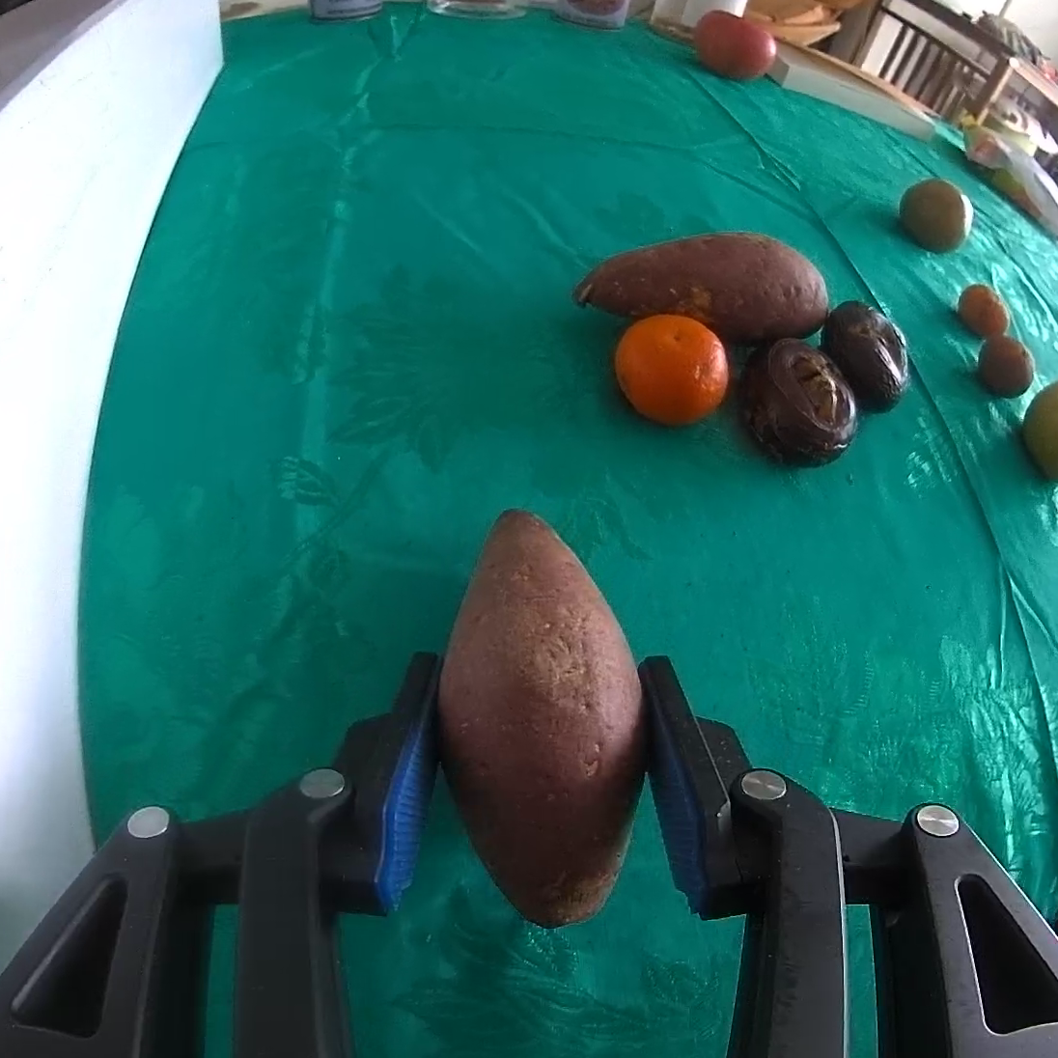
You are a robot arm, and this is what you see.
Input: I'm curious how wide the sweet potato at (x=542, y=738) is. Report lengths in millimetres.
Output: approximately 35 millimetres
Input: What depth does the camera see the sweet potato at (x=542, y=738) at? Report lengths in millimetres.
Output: approximately 90 millimetres
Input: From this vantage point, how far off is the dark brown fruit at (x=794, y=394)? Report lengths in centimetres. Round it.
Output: approximately 17 centimetres
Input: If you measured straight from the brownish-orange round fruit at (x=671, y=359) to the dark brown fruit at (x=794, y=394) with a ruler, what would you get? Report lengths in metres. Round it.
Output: approximately 0.04 metres
